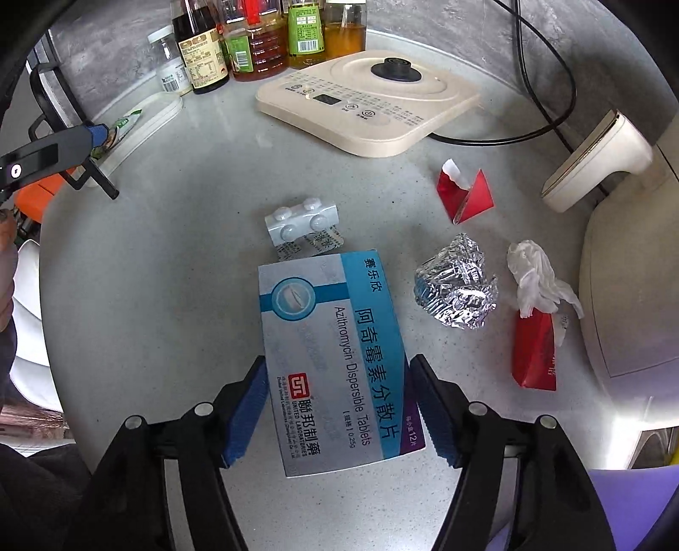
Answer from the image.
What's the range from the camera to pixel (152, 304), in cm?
Roughly 15.0 centimeters.
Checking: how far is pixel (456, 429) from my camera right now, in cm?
Roughly 6.6 centimeters.
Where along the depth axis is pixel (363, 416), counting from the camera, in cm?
Roughly 9.9 centimeters.
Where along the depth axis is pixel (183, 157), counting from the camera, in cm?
Roughly 20.1 centimeters.
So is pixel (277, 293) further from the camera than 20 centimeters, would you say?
No.
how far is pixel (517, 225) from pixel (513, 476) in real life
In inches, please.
Roughly 7.3 inches.
